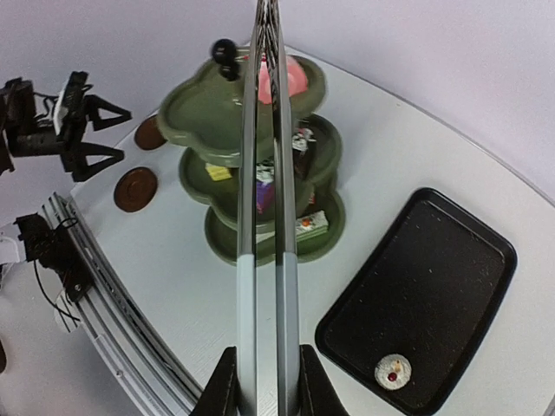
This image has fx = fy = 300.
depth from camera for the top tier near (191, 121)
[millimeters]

The depth is 328 millimeters.

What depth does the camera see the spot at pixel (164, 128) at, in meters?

Approximately 0.321 meters.

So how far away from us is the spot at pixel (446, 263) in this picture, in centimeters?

Around 44.5 centimeters.

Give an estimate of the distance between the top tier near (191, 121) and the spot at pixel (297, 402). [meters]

The distance is about 0.320 meters.

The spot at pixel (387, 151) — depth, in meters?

The depth is 0.560 meters.

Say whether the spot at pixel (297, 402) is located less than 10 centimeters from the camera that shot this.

Yes.

